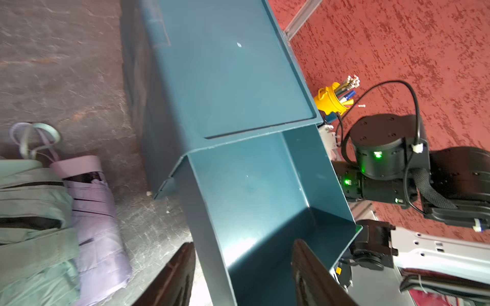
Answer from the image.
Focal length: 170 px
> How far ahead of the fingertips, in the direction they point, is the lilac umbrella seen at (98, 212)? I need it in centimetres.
I'd say 10.7 cm.
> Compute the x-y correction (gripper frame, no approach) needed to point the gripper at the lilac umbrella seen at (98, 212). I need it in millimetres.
You'd move 192 mm to the left and 81 mm down.
